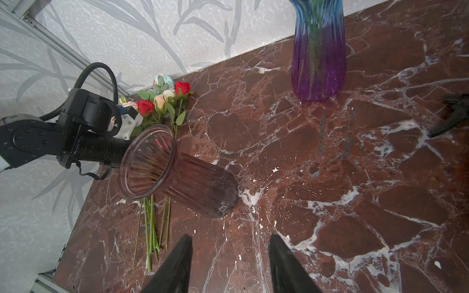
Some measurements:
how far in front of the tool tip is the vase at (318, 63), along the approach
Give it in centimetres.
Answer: 27.5 cm
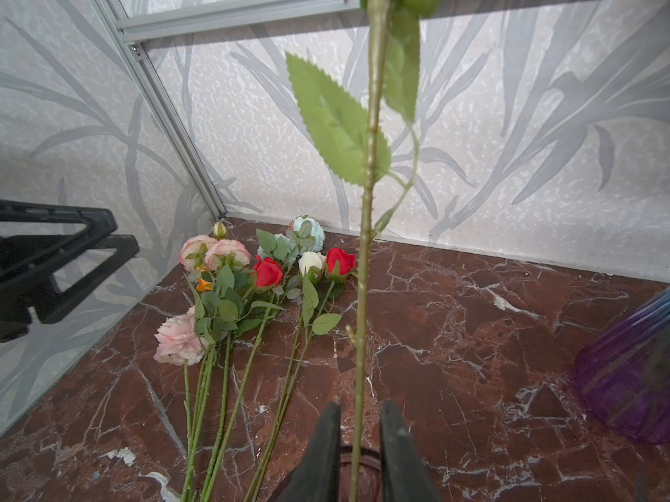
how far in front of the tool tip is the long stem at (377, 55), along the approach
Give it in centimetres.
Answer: 4.5 cm
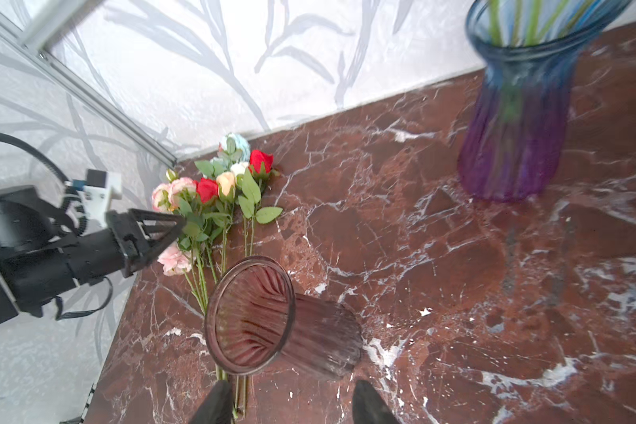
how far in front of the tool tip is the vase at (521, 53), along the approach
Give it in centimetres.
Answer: 17.6 cm
